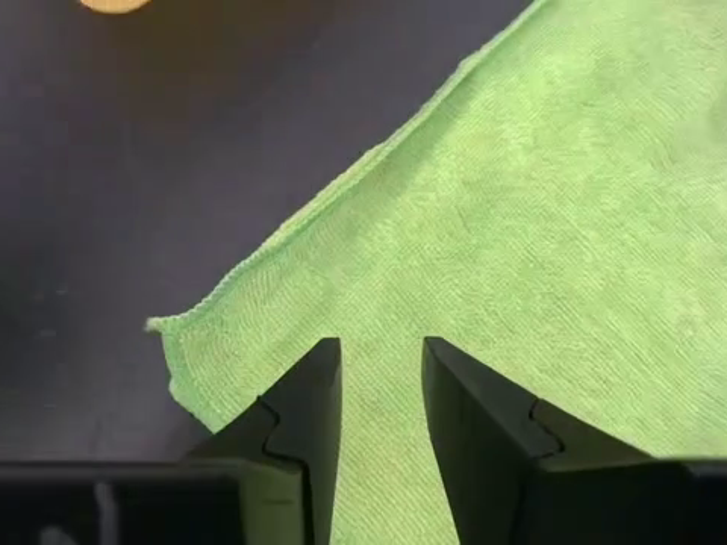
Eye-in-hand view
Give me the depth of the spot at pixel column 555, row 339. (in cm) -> 20.1 cm
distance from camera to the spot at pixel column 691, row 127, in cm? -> 22.8 cm
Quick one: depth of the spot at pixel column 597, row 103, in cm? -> 22.5 cm
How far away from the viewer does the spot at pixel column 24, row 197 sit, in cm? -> 18.6 cm
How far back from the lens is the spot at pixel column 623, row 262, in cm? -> 21.2 cm
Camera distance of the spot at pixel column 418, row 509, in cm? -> 18.2 cm
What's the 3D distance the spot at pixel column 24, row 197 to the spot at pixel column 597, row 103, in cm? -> 24.6 cm
